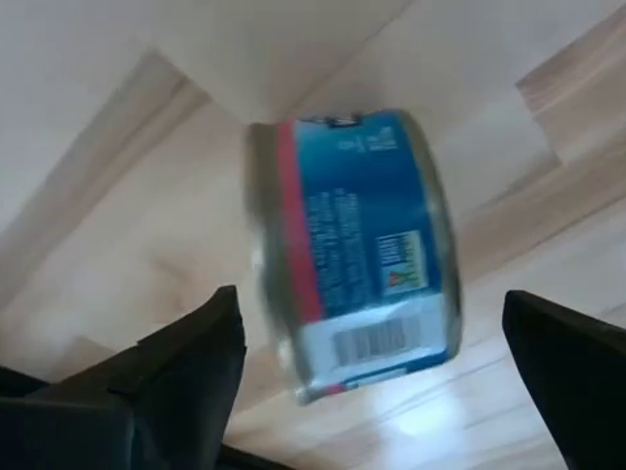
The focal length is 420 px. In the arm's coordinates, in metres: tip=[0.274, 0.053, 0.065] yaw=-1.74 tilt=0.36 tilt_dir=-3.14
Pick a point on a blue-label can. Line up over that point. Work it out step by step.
Blue-label can: pixel (357, 255)
Where the gripper would land: (382, 309)
Offset right in the picture ≈ -0.008 m
Offset up in the picture ≈ 0.023 m
Picture right, in the arm's axes = (cos(yaw), sin(yaw)) = (cos(-1.74), sin(-1.74)) = (-0.168, -0.986)
Picture up, in the arm's axes = (-sin(yaw), cos(yaw)) = (0.986, -0.168)
Move = offset right × picture right + offset up × picture up = -0.008 × (-0.168, -0.986) + 0.023 × (0.986, -0.168) = (0.024, 0.004) m
Goal = tip + move = (0.274, 0.053) + (0.024, 0.004) = (0.298, 0.057) m
Length of the move = √(0.024² + 0.004²) = 0.024 m
Lined up to begin with (within 0.02 m)? 0.024 ≥ 0.02, so no
